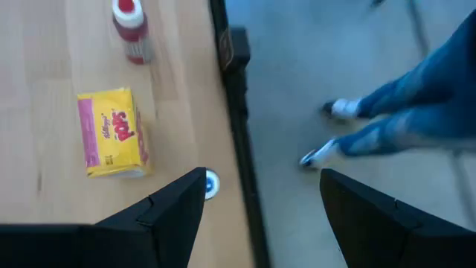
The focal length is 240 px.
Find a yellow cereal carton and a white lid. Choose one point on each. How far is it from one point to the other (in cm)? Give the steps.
Yellow cereal carton: pixel (114, 138), depth: about 18.8 cm
White lid: pixel (129, 19), depth: about 23.9 cm
Gap across the image: about 11.9 cm
Depth gap = 23.9 - 18.8 = 5.1 cm
Total distance = sqrt(gap across the image^2 + depth gap^2) = sqrt(11.9^2 + 5.1^2) = 12.9 cm
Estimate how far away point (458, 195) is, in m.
1.564
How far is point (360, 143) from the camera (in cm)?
100.8
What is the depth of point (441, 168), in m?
1.558
